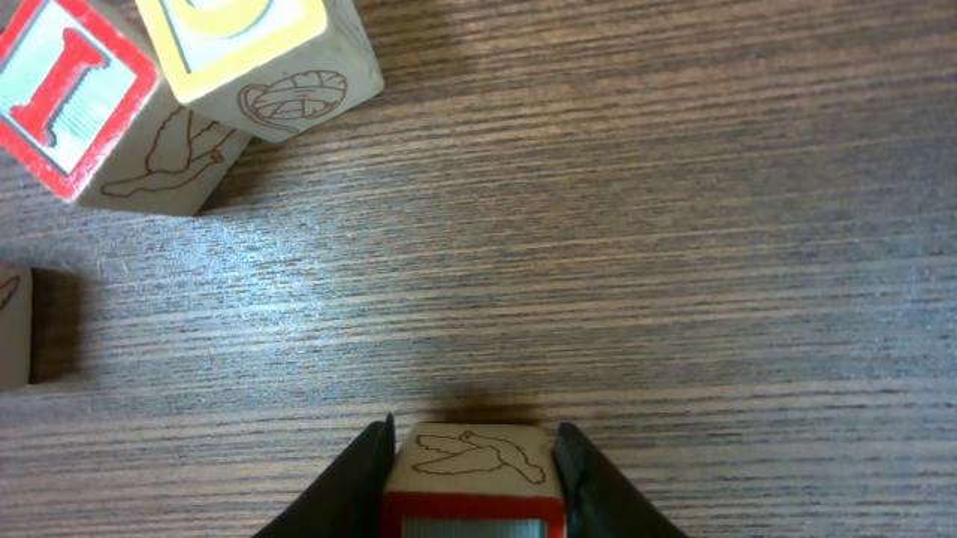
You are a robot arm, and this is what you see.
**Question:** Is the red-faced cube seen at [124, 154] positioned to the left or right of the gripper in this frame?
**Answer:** Left

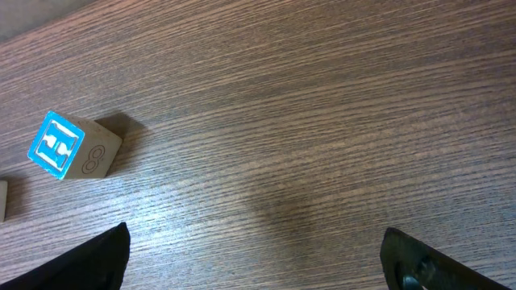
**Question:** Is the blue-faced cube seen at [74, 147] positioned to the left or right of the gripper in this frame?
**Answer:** Left

